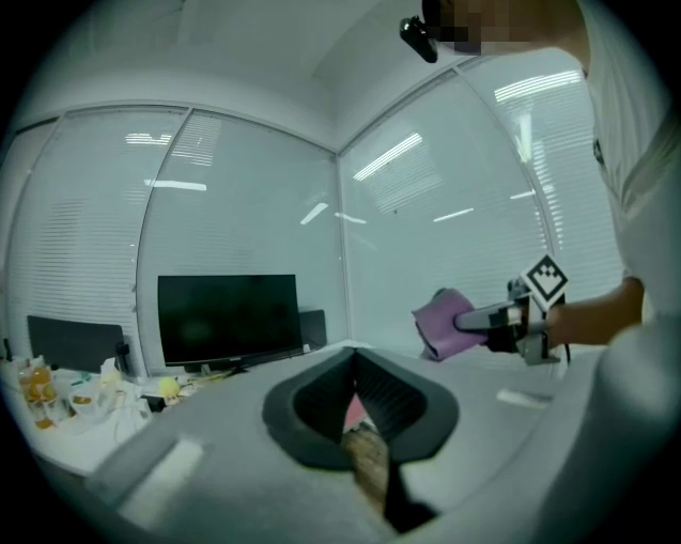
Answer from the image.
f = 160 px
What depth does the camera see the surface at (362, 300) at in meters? 1.122 metres or so.
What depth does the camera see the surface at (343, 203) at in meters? 1.286 metres or so.
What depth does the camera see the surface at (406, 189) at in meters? 0.847 metres or so.
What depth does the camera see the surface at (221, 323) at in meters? 0.616 metres or so.
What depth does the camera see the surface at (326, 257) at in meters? 1.187 metres or so.
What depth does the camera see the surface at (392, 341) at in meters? 0.925 metres or so.
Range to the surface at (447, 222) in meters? The depth is 0.683 metres.
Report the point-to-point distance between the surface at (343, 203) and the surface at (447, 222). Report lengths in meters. 0.849 metres or so.
